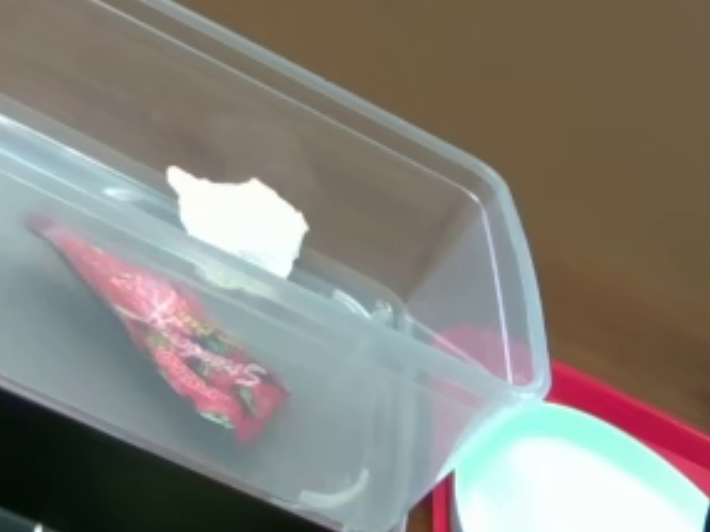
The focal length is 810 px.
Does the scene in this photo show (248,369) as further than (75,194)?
Yes

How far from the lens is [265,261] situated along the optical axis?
1.229 feet

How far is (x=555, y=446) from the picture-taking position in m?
0.416

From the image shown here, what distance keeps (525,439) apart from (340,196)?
0.509ft

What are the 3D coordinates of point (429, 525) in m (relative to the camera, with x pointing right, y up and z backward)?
(0.031, -0.110, -0.351)

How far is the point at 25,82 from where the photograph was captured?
0.405 metres

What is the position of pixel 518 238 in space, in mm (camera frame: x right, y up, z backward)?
(70, 12, -352)

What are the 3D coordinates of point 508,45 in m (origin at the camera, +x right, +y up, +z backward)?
(0.112, 0.161, -0.582)

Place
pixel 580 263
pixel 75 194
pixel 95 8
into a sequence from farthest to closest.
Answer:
pixel 580 263
pixel 95 8
pixel 75 194

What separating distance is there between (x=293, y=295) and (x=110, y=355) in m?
0.074

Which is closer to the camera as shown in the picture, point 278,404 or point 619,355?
point 278,404

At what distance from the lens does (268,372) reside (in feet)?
0.905

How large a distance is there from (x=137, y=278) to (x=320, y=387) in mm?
71

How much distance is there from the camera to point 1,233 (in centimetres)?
25.5

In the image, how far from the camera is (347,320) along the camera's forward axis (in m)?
0.252

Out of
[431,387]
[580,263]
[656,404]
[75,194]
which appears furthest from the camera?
[580,263]

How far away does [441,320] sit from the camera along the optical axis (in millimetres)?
399

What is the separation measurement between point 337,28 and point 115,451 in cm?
40.5

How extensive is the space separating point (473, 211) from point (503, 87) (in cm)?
22.6

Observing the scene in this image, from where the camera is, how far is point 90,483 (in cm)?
25.6

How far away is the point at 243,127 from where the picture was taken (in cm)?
41.0

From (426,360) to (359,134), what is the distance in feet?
0.579

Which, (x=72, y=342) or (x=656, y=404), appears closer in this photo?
(x=72, y=342)
